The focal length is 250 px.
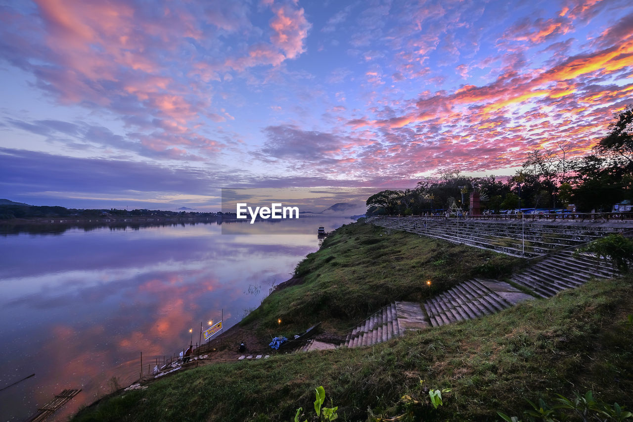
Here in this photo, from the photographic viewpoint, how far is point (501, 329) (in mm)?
7668

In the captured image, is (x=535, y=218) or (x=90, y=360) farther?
(x=535, y=218)

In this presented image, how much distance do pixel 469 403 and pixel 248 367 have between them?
823 centimetres

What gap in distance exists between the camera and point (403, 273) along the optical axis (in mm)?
18328

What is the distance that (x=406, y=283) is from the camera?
53.4 feet

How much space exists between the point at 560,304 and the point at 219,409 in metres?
11.0

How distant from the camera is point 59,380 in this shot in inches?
506

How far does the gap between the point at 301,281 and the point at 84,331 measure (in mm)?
17085

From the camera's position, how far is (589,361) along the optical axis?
487 centimetres

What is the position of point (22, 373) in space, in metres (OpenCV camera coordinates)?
(-15.57, 8.63, 13.32)

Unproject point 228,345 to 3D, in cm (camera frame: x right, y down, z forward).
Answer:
(-525, 802, 1502)

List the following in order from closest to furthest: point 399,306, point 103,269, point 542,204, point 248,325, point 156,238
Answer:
point 399,306 → point 248,325 → point 103,269 → point 542,204 → point 156,238

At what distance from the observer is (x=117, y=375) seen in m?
13.2

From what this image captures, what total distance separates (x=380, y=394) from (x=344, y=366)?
2.34 meters

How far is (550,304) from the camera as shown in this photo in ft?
26.8

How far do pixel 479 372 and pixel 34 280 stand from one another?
4423cm

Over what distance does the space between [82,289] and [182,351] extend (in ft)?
67.2

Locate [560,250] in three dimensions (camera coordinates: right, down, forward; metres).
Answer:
(13.50, 2.19, 13.89)

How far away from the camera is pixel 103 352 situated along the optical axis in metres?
15.2

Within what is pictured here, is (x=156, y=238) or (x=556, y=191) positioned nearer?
(x=556, y=191)

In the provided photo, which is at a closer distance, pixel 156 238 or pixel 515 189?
pixel 515 189

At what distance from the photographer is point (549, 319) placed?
694 cm

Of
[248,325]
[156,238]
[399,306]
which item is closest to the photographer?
[399,306]
